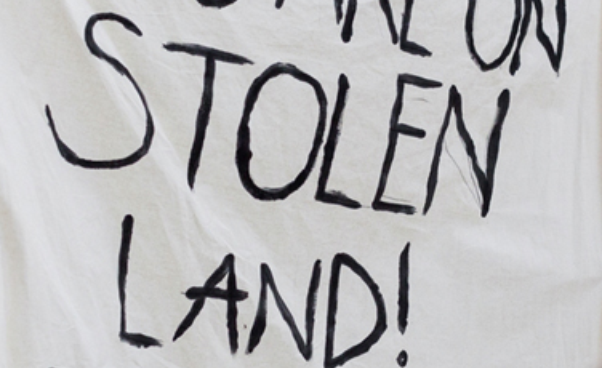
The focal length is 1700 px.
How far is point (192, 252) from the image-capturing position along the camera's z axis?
329cm

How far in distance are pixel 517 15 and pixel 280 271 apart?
0.90 meters

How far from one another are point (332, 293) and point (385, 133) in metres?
0.39

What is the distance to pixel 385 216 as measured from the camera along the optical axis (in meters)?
3.52

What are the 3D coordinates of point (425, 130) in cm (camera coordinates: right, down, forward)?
(26, -11, 362)

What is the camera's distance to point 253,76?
3.47 m

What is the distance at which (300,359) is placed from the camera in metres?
3.33

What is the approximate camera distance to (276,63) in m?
3.49

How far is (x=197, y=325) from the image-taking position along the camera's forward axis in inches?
128

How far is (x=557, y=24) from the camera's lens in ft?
12.7

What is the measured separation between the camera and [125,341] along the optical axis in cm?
316

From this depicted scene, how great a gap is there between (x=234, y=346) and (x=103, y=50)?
0.63m

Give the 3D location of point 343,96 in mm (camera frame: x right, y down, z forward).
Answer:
(89, -182, 3558)

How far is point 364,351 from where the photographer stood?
339cm

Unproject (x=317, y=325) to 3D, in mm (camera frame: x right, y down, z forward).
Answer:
(33, 282, 3368)
